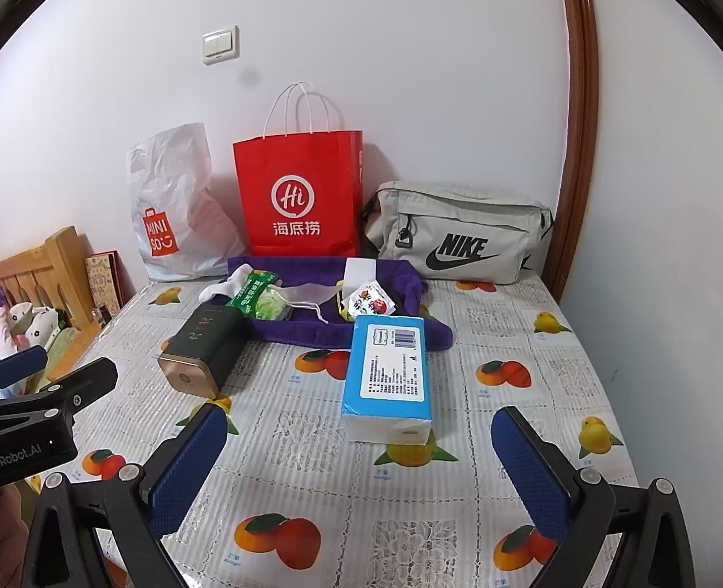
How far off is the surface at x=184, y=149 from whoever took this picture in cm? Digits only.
45.9
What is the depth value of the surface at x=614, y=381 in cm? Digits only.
45.4
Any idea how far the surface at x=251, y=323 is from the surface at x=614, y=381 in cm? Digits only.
68.3
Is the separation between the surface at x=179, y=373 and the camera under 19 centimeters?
no
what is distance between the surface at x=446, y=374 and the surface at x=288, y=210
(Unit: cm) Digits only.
40.9
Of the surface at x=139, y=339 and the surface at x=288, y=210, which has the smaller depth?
surface at x=139, y=339
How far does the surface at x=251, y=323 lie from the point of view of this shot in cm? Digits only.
43.5
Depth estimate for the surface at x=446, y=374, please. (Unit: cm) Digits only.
39.1
